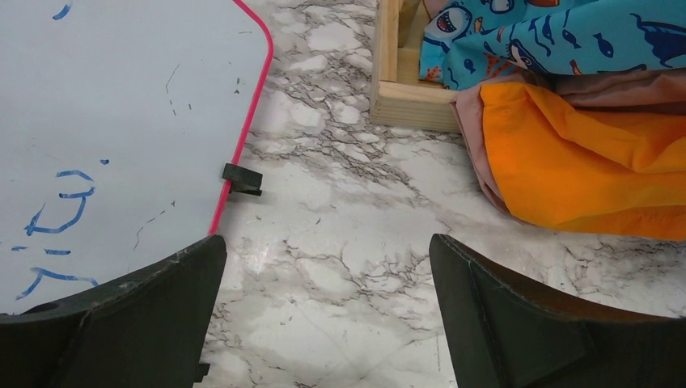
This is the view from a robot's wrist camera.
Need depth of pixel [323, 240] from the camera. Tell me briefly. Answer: Maybe 32.4 centimeters.
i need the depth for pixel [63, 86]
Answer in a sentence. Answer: The depth is 20.6 centimeters.
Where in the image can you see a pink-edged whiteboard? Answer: [113, 137]
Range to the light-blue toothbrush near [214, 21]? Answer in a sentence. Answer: I don't see a light-blue toothbrush.
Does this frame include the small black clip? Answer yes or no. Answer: yes
